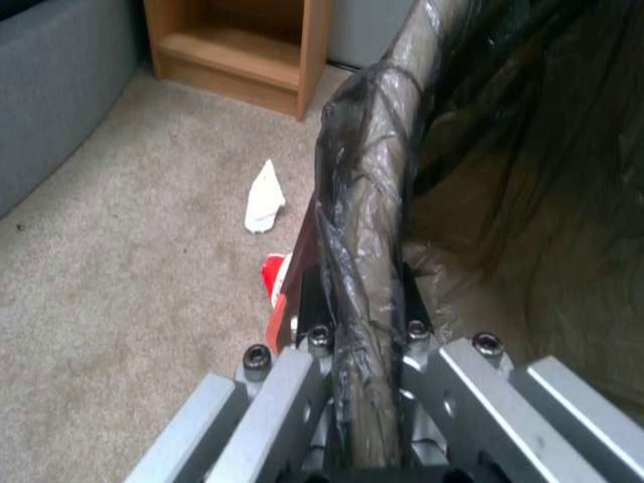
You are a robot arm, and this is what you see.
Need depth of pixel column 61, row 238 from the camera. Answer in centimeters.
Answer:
51.7 centimeters
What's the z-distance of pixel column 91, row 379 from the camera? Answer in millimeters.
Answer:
416 millimeters
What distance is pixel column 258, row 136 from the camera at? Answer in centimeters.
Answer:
78.4 centimeters
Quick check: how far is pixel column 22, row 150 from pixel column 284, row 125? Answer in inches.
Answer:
19.8 inches
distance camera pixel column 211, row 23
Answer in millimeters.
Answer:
939 millimeters
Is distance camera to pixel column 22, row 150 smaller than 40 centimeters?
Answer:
No
